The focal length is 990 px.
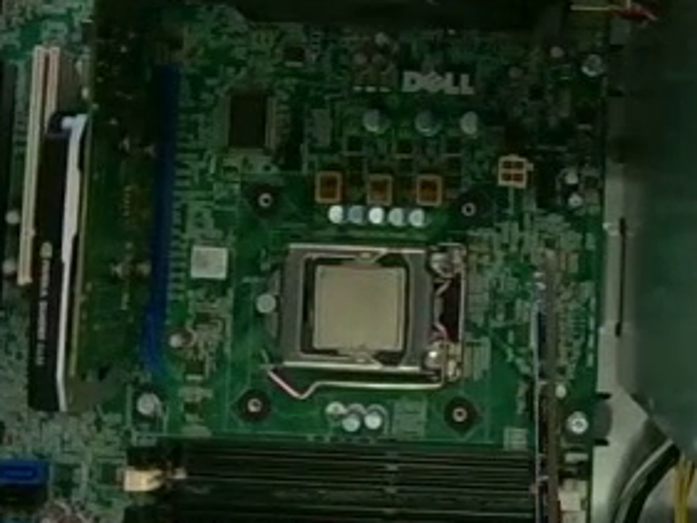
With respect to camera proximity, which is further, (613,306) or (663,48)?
(613,306)

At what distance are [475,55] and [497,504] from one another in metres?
0.163

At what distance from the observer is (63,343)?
0.306 meters

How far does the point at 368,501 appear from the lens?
36.2 centimetres

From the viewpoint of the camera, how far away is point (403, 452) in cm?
35.9

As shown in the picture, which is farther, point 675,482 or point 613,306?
point 613,306

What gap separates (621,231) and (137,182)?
6.77 inches

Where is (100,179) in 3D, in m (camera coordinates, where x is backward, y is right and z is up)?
(-0.311, -0.074, 0.025)

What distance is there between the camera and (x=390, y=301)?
358mm

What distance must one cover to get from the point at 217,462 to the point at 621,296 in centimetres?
15.8

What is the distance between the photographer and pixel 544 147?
35.6 centimetres

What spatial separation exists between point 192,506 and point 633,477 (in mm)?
158

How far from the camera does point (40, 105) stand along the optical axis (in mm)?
364

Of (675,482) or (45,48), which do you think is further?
(45,48)

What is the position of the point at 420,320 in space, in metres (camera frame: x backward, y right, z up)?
(-0.358, 0.027, -0.021)

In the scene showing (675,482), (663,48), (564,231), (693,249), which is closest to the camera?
(693,249)

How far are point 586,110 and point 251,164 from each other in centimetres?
12.5

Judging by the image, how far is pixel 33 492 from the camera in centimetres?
37.7

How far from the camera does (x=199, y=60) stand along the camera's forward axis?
372 millimetres

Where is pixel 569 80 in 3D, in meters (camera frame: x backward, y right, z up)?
(-0.355, 0.082, 0.067)

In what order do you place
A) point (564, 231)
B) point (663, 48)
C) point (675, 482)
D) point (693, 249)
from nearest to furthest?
1. point (693, 249)
2. point (663, 48)
3. point (675, 482)
4. point (564, 231)

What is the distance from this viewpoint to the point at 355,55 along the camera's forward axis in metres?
0.362

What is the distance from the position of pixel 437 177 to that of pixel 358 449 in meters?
0.102
